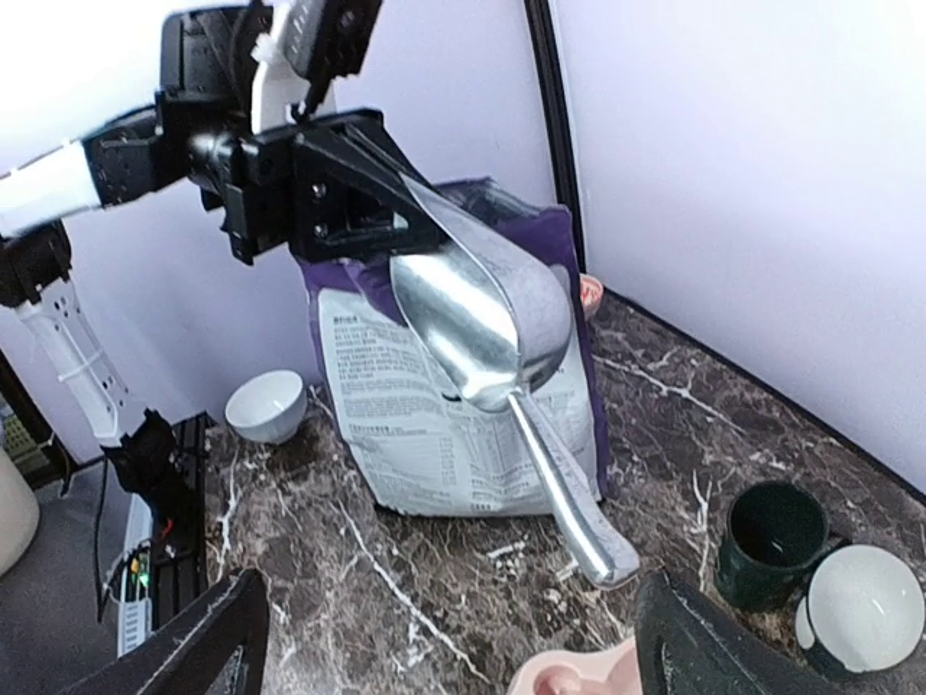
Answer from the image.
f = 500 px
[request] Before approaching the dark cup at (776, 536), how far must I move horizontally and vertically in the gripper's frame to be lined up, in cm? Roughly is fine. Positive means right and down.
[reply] (29, 22)
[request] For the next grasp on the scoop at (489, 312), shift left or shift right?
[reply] right
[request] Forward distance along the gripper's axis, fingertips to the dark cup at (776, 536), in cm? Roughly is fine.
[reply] 19
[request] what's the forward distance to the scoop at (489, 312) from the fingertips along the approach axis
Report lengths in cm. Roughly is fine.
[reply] 10
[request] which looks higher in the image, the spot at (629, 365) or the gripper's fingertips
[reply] the spot at (629, 365)
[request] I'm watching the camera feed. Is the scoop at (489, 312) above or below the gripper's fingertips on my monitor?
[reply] above
